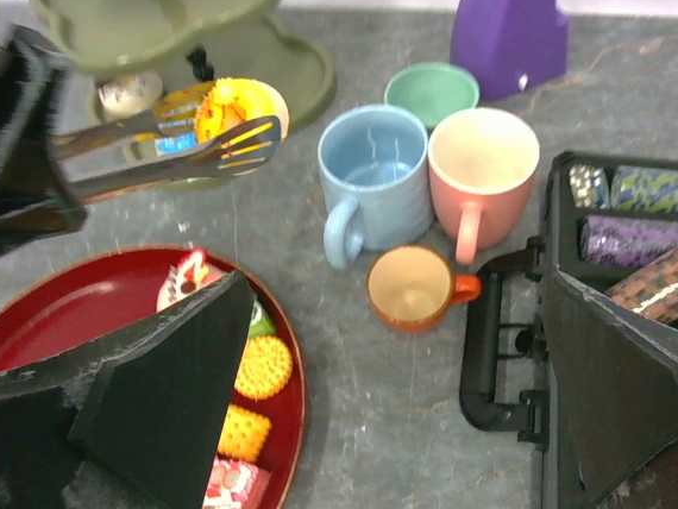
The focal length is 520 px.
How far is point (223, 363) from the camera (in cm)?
12.4
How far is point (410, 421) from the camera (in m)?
0.377
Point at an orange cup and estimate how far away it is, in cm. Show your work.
Location: (414, 283)
Edges: (376, 312), (448, 262)
Span in the image = sqrt((448 - 376)^2 + (312 - 262)^2) = 88 px
Physical span ≈ 6.5 cm
Depth = focal length * physical span / span in the image = 520 * 6.5 / 88 = 38.4 cm
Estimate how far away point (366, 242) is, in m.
0.443
